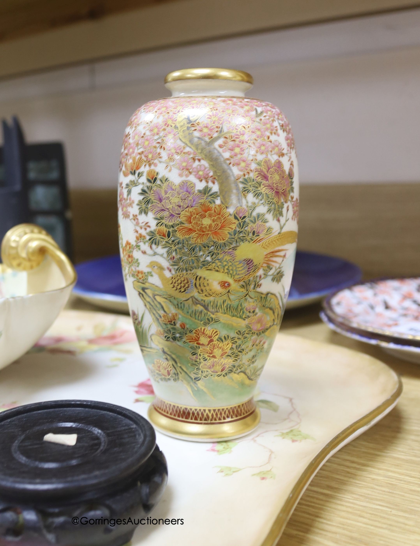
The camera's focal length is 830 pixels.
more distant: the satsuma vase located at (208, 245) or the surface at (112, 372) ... The surface at (112, 372)
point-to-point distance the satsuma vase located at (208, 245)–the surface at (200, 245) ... 4 mm
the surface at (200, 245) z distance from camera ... 377 mm
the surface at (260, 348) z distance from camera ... 411 mm
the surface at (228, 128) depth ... 374 mm
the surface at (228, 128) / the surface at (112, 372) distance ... 190 mm
